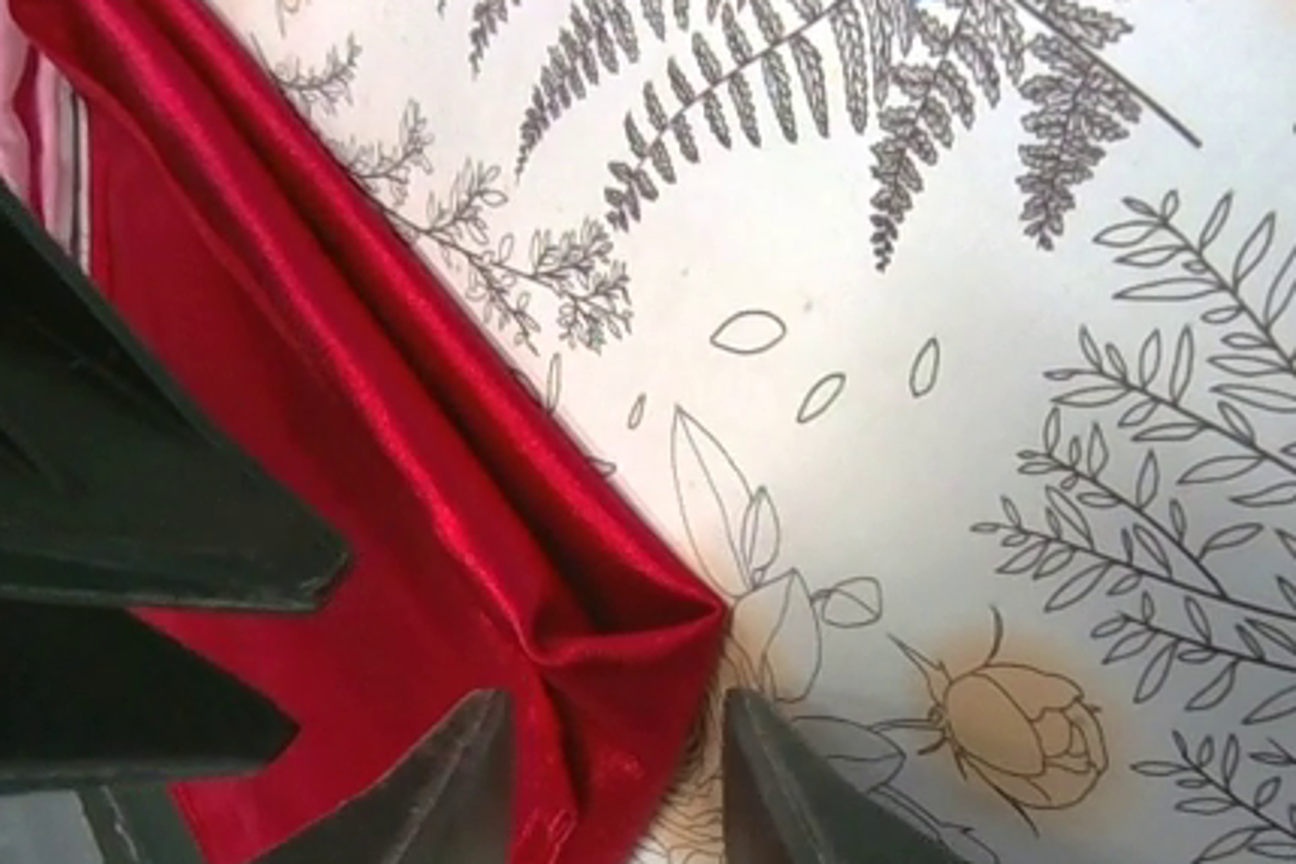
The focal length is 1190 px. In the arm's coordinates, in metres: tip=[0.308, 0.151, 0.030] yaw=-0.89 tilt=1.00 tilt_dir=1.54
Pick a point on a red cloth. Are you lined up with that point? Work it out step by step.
Red cloth: pixel (509, 575)
Going straight down, the gripper lands at: (698, 690)
Error right in the image ≈ -0.036 m
Error up in the image ≈ 0.008 m
Image right, in the arm's axes = (cos(yaw), sin(yaw)) = (cos(-0.89), sin(-0.89)) = (0.629, -0.777)
Image up, in the arm's axes = (-sin(yaw), cos(yaw)) = (0.777, 0.629)
Move = error right × image right + error up × image up = -0.036 × (0.629, -0.777) + 0.008 × (0.777, 0.629) = (-0.016, 0.033) m
New position = tip + move = (0.308, 0.151) + (-0.016, 0.033) = (0.292, 0.184) m
Distance to move = √((-0.016)² + 0.033²) = 0.037 m
Lined up (within 0.02 m)? 0.037 ≥ 0.02, so no
